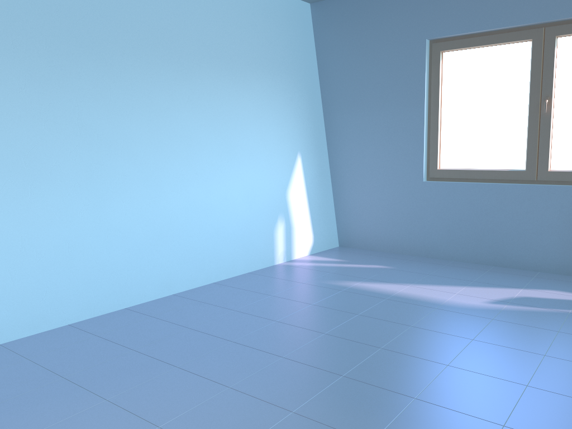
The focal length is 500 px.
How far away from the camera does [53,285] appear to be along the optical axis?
2.95 m

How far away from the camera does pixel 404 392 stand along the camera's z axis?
7.02ft

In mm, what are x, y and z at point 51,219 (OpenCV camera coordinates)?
(-1381, 28, 2912)

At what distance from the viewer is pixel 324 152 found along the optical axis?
5.11m

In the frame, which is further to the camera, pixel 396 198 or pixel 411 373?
pixel 396 198

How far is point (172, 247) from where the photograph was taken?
3.59 meters

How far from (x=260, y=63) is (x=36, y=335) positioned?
282cm

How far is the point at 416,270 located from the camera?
13.7 ft

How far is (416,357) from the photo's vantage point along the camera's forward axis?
2.48 m

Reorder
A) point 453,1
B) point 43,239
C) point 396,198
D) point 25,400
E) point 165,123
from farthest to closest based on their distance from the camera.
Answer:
point 396,198 > point 453,1 > point 165,123 > point 43,239 > point 25,400

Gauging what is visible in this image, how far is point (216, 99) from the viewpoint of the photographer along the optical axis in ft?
12.9

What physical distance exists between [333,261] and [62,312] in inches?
93.8

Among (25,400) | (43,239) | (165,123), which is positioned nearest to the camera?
(25,400)

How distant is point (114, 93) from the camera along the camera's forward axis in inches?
127

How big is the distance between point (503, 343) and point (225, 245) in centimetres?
217

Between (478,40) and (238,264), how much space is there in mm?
2765

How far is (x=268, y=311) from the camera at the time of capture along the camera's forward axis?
3207mm

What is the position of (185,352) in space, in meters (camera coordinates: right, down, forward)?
(-0.53, 0.72, 2.60)

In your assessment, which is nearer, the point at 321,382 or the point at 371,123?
the point at 321,382

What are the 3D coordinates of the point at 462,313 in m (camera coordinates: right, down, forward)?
(1.11, 0.62, 3.12)

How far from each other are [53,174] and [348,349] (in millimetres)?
1962

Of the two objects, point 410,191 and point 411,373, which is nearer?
point 411,373

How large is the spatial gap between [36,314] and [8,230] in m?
0.52
